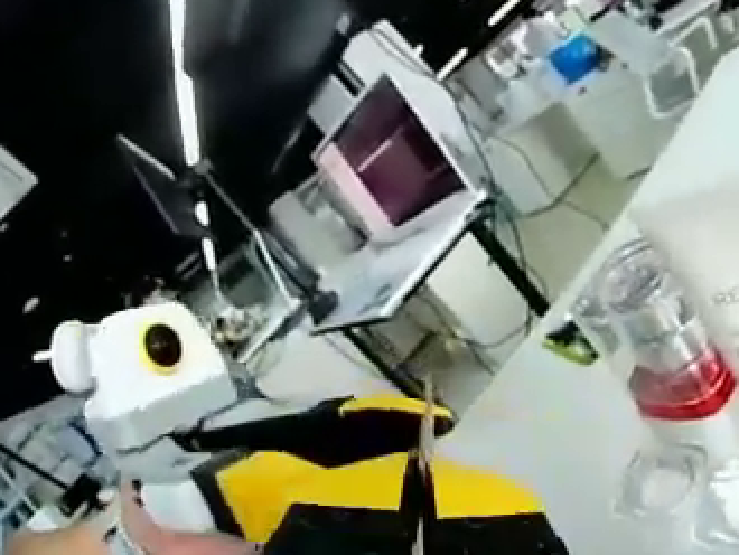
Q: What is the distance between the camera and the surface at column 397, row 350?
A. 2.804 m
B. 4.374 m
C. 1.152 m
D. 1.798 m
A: A. 2.804 m
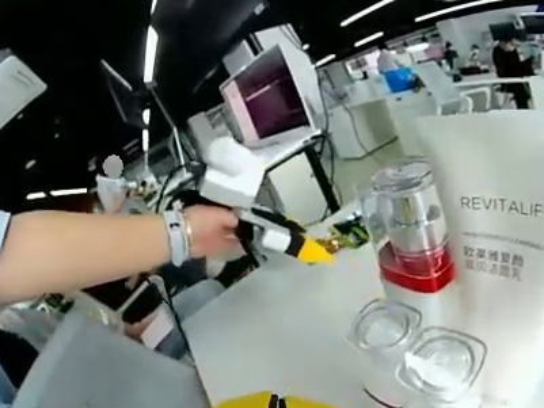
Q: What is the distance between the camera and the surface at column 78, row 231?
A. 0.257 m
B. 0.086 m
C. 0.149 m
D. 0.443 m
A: A. 0.257 m
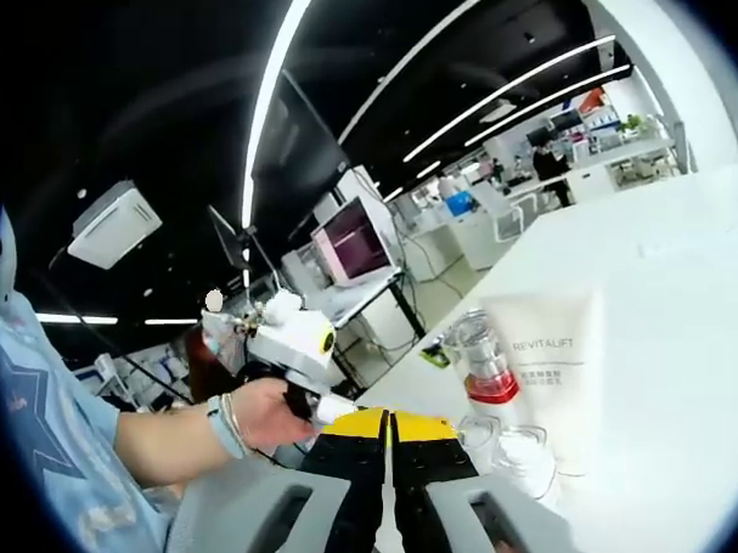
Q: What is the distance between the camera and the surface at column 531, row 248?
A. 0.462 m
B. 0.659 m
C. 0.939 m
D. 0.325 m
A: B. 0.659 m
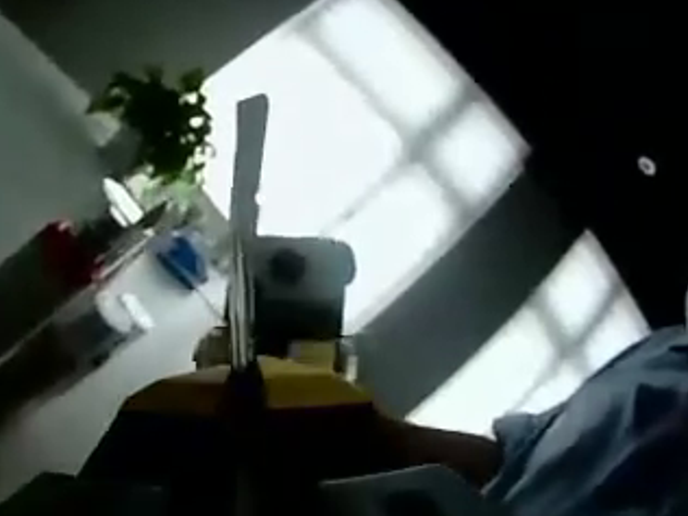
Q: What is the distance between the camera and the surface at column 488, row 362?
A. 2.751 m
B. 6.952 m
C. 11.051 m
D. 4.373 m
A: A. 2.751 m
